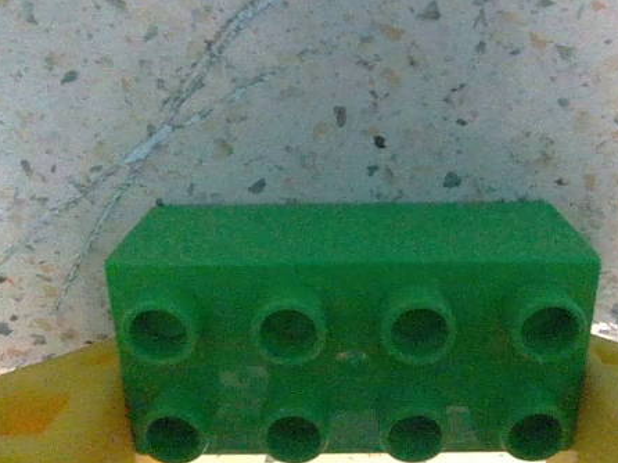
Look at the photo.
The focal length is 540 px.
The green lego is at a depth of 3 inches.
